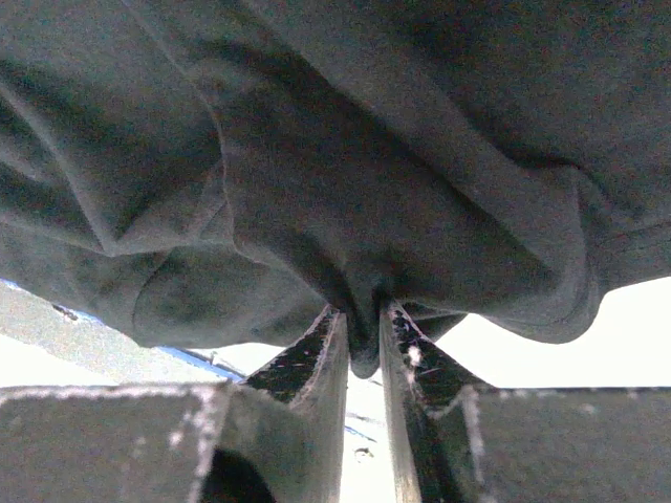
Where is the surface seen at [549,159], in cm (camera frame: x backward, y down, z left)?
(-14.3, -3.0, -7.1)

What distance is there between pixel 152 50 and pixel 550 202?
5.60 inches

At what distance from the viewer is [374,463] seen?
0.277m

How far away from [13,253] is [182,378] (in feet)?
0.359

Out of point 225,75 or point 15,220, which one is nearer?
point 225,75

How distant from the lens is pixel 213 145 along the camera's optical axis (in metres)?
0.168

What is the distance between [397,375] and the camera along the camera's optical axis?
84 millimetres

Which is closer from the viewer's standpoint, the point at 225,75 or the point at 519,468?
the point at 519,468

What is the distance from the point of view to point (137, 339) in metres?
0.237

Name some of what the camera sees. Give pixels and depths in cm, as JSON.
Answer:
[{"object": "cloth", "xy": [358, 178], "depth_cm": 15.1}]

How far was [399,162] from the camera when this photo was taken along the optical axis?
0.149 meters

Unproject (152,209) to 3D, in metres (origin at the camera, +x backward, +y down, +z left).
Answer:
(-0.175, -0.016, 0.069)

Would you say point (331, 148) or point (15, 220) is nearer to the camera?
point (331, 148)

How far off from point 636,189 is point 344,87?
0.335 ft

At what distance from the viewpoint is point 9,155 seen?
0.190 meters

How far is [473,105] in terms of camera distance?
0.455 feet

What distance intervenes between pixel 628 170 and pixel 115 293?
225 millimetres

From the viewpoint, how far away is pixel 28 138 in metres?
0.187
